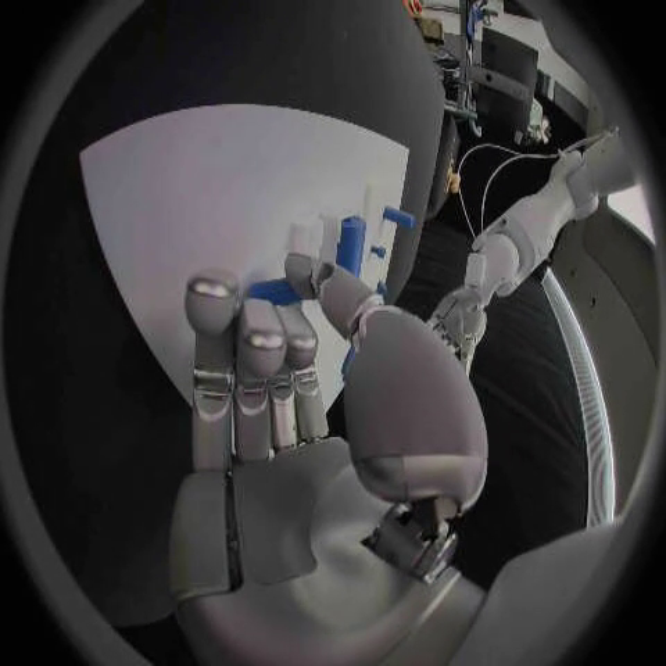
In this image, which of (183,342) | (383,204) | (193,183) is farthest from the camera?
(383,204)

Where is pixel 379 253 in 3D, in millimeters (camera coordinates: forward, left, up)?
(247, -73, 88)

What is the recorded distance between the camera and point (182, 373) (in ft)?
0.321

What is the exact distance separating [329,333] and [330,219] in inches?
4.70

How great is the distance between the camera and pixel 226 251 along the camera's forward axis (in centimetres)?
9.8

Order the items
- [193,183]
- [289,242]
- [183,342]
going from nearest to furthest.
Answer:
[193,183]
[183,342]
[289,242]

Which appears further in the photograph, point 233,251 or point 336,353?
point 336,353

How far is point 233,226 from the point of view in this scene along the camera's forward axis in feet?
0.312

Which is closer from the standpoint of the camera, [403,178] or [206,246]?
[206,246]

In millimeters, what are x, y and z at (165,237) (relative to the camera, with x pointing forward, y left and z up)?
(66, 78, 37)

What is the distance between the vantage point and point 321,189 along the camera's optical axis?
13.8 cm

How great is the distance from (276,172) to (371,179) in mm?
133

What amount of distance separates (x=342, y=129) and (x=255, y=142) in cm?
8.6

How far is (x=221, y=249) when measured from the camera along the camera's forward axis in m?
0.094

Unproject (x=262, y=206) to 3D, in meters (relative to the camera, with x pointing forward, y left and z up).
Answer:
(0.105, 0.041, 0.064)

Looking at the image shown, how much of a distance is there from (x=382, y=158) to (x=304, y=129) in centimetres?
13.7

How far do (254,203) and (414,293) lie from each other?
55.69 inches

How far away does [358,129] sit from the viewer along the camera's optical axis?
13.9 cm

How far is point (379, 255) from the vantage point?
250 mm

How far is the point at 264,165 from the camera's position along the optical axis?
0.093m

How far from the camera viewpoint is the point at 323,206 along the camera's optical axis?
14.8 centimetres

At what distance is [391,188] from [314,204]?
0.577ft

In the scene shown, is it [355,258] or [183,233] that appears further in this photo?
[355,258]
